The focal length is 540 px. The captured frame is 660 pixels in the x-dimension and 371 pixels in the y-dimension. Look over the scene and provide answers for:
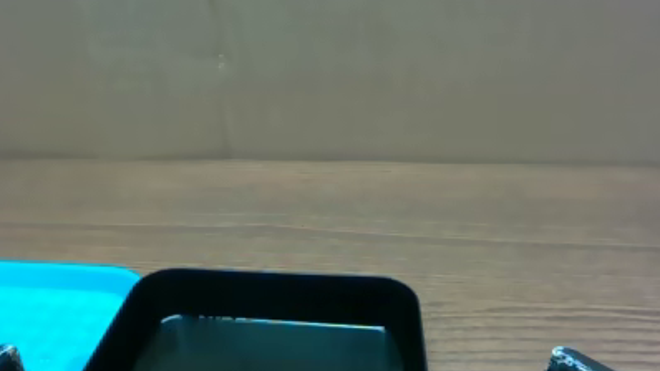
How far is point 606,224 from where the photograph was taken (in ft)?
1.670

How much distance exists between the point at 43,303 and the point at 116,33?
1.072 ft

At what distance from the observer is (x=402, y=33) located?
57.2cm

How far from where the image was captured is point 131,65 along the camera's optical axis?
1.981ft

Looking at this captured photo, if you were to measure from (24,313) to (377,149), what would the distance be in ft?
1.326

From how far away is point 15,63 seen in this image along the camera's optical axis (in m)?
0.610

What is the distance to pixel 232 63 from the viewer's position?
0.597m

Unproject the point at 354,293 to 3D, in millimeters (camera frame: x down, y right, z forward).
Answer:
(73, 15, 366)

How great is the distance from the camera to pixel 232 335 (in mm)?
365

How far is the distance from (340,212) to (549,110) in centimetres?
26.1

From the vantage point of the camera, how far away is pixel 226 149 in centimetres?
64.8

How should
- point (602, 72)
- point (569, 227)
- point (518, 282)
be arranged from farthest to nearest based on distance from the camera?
point (602, 72), point (569, 227), point (518, 282)

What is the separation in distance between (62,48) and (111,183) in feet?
0.559

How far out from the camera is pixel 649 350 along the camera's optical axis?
367mm

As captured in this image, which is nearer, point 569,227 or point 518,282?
point 518,282

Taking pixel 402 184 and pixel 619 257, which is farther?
pixel 402 184

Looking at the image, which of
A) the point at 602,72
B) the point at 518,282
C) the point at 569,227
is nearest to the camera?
the point at 518,282

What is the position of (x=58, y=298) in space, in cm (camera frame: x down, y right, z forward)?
(8.8, -21.1, 40.0)

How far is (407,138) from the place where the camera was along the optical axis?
62.8 centimetres

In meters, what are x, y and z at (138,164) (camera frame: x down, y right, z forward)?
(-0.025, -0.233, 0.635)

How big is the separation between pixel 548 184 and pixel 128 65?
1.576 feet

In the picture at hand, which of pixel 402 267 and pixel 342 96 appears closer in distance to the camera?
pixel 402 267

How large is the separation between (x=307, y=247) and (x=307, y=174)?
0.480 feet
